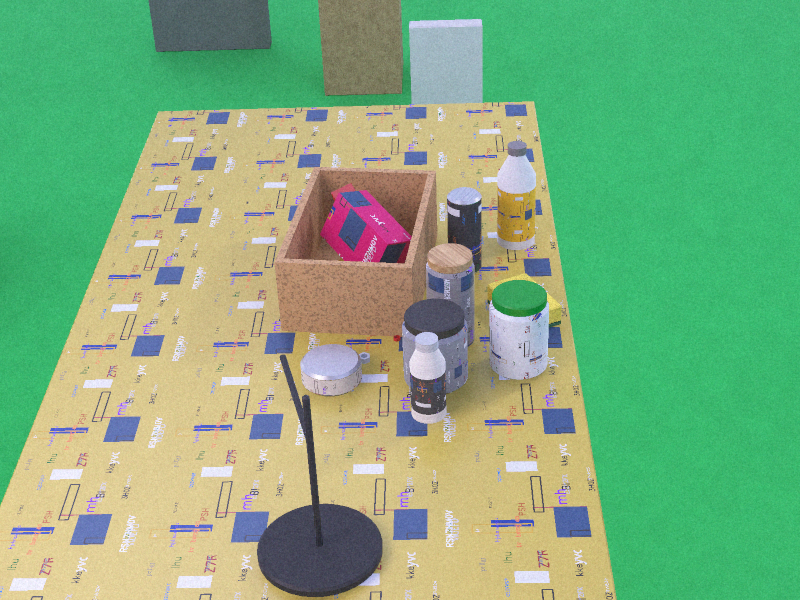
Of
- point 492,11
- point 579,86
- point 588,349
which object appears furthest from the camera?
point 492,11

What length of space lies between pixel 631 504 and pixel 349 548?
4.923ft

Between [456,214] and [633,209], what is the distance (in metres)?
2.13

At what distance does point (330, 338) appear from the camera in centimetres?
193.8

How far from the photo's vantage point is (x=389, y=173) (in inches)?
83.35

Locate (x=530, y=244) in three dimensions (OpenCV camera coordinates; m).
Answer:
(0.212, -0.090, 2.136)

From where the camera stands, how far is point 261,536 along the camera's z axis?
1.57m

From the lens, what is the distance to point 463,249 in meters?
1.85

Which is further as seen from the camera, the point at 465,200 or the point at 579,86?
the point at 579,86

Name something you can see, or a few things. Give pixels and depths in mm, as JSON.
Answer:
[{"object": "bottle", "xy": [516, 199], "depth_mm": 2080}]

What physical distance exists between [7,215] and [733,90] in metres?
2.56

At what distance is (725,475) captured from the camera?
2.99 metres

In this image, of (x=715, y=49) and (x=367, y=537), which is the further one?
(x=715, y=49)

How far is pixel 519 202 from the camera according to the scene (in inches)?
82.00

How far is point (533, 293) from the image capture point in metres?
1.80

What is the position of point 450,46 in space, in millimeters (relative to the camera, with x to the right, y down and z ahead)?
(143, -719, 3724)

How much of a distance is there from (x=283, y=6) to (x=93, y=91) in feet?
3.48

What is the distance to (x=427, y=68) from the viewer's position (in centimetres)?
376.2
